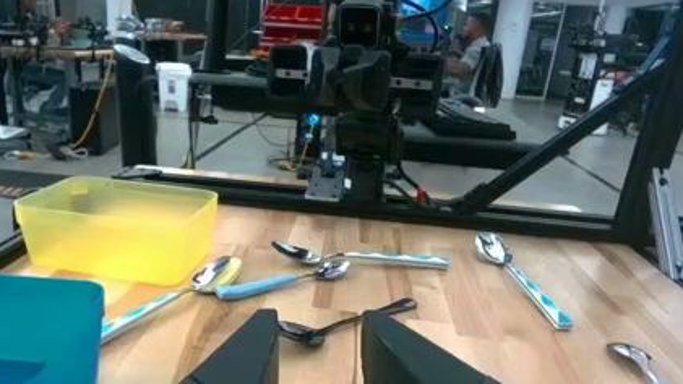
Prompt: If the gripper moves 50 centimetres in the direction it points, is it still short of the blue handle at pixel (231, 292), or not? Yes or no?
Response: No.

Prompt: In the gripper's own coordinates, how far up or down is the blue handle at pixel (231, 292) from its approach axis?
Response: Down 16.0 centimetres.

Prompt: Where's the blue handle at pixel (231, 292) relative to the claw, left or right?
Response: Left.

